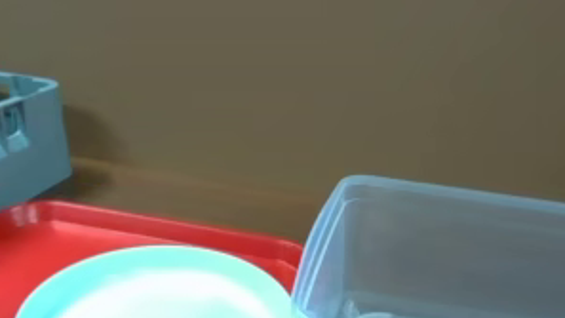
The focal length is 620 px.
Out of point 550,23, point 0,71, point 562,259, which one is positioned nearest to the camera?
point 562,259

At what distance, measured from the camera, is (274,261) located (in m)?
0.50

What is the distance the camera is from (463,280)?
43.1 cm

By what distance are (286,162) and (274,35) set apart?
0.13m

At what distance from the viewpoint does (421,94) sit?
582 mm

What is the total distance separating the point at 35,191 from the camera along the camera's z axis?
598mm

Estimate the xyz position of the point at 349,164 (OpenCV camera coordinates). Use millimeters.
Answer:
(65, 6, 623)

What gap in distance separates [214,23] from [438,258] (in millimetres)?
325

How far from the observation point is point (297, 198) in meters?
0.63

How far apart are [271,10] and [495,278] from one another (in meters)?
0.32

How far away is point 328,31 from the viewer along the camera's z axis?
0.59m

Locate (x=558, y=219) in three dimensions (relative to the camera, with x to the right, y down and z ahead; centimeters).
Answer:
(17.5, 3.9, 40.2)

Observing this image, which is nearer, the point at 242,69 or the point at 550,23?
the point at 550,23

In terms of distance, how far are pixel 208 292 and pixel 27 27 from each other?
1.310 ft

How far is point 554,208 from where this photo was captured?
403mm

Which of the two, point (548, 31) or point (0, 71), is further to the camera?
point (0, 71)

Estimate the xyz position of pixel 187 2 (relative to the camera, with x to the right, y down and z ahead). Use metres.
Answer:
(-0.095, -0.154, 0.614)

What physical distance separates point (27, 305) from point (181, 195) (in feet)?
0.80

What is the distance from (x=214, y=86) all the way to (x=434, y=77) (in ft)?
0.71

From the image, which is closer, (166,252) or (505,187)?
(166,252)

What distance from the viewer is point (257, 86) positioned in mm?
622

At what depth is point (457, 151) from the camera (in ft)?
1.94

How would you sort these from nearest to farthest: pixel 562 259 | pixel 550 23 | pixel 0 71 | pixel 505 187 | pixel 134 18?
pixel 562 259, pixel 550 23, pixel 505 187, pixel 134 18, pixel 0 71
